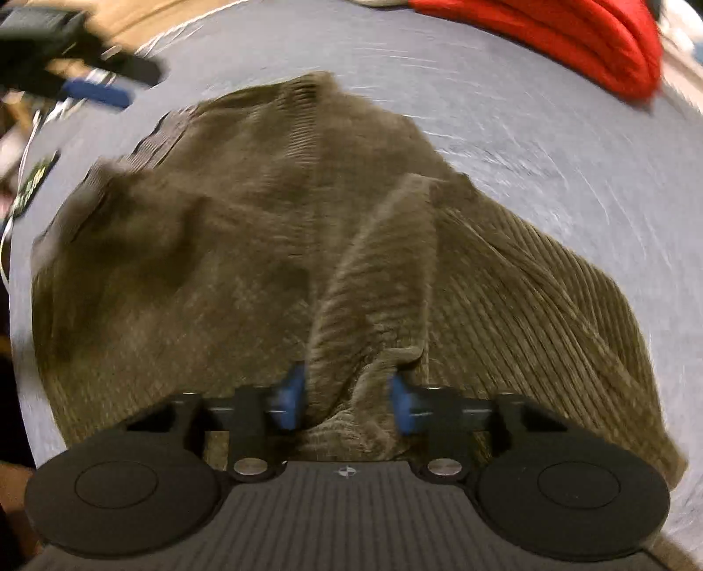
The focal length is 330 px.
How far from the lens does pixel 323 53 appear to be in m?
0.48

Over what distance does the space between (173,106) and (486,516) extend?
627 mm

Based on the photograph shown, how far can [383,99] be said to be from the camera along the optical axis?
1.278ft

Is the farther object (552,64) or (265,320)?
(552,64)

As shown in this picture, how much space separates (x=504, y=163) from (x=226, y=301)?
0.33 m

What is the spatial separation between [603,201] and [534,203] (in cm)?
11.1

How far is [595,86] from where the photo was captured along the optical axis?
0.45 metres

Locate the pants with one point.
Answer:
(374, 281)

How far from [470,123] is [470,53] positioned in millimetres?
278

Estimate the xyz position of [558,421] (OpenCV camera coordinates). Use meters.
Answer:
(0.056, 0.033, 0.074)

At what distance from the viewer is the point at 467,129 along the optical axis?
0.36 m

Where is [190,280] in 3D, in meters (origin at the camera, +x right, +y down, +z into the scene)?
(-0.100, -0.013, 0.188)

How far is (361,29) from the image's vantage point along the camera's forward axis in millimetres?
538

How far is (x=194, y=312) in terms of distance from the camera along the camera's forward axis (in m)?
0.18

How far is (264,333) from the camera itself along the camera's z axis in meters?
0.17

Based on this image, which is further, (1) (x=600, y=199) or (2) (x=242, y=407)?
(1) (x=600, y=199)

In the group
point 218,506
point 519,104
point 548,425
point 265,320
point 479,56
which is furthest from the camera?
point 479,56

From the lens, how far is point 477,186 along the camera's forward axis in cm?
31.2
